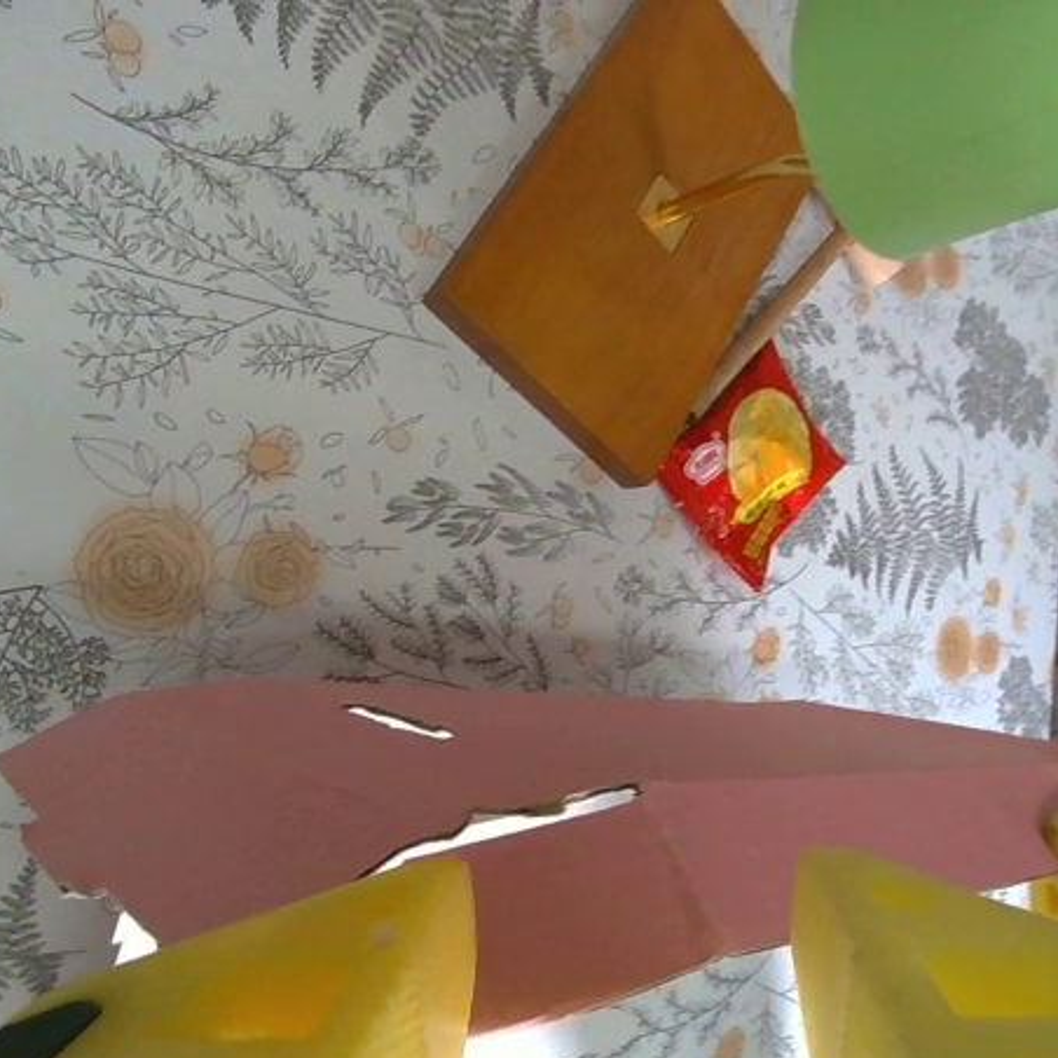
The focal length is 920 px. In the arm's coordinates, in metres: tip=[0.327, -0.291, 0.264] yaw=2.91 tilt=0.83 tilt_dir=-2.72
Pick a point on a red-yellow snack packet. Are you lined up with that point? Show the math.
Red-yellow snack packet: at (752, 481)
Where the gripper would land, going straight down: (114, 689)
Offset right in the picture ≈ 0.270 m
Offset up in the picture ≈ 0.078 m
Picture right, in the arm's axes = (cos(yaw), sin(yaw)) = (cos(2.91), sin(2.91)) = (-0.973, 0.230)
Picture up, in the arm's axes = (-sin(yaw), cos(yaw)) = (-0.230, -0.973)
Move = offset right × picture right + offset up × picture up = 0.270 × (-0.973, 0.230) + 0.078 × (-0.230, -0.973) = (-0.281, -0.014) m
New position = tip + move = (0.327, -0.291) + (-0.281, -0.014) = (0.046, -0.305) m
Distance to move = √((-0.281)² + (-0.014)²) = 0.281 m
Lined up (within 0.02 m)? 0.281 ≥ 0.02, so no
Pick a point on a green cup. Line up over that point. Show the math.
Green cup: at (1010, 106)
Where the gripper would land, going straight down: (114, 689)
Offset right in the picture ≈ 0.141 m
Offset up in the picture ≈ 0.140 m
Picture right, in the arm's axes = (cos(yaw), sin(yaw)) = (cos(2.91), sin(2.91)) = (-0.973, 0.230)
Picture up, in the arm's axes = (-sin(yaw), cos(yaw)) = (-0.230, -0.973)
Move = offset right × picture right + offset up × picture up = 0.141 × (-0.973, 0.230) + 0.140 × (-0.230, -0.973) = (-0.169, -0.104) m
New position = tip + move = (0.327, -0.291) + (-0.169, -0.104) = (0.158, -0.395) m
Distance to move = √((-0.169)² + (-0.104)²) = 0.198 m
Lined up already (within 0.02 m)? 0.198 ≥ 0.02, so no
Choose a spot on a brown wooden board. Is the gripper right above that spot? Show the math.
Brown wooden board: at (612, 282)
Where the gripper would land, going straight down: (114, 689)
Offset right in the picture ≈ 0.181 m
Offset up in the picture ≈ 0.156 m
Picture right, in the arm's axes = (cos(yaw), sin(yaw)) = (cos(2.91), sin(2.91)) = (-0.973, 0.230)
Picture up, in the arm's axes = (-sin(yaw), cos(yaw)) = (-0.230, -0.973)
Move = offset right × picture right + offset up × picture up = 0.181 × (-0.973, 0.230) + 0.156 × (-0.230, -0.973) = (-0.212, -0.110) m
New position = tip + move = (0.327, -0.291) + (-0.212, -0.110) = (0.115, -0.401) m
Distance to move = √((-0.212)² + (-0.110)²) = 0.239 m
Lined up (within 0.02 m)? 0.239 ≥ 0.02, so no
